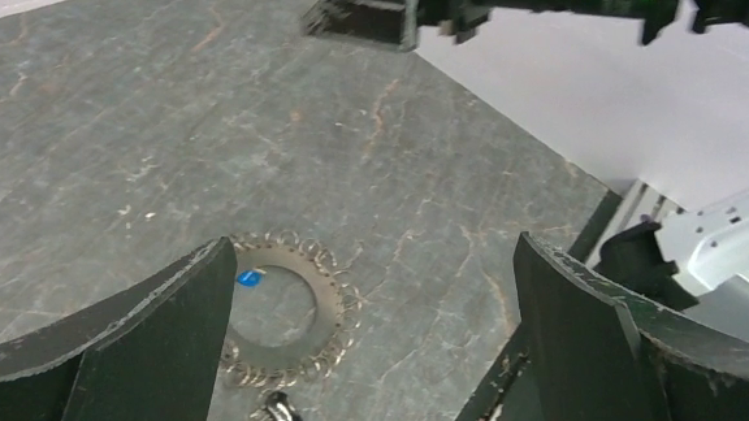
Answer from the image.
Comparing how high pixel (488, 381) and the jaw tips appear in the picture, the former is lower.
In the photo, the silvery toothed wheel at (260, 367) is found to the left of the gripper.
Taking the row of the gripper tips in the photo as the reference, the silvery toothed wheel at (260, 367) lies below it.
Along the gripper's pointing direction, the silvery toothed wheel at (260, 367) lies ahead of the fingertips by 10.9 centimeters.
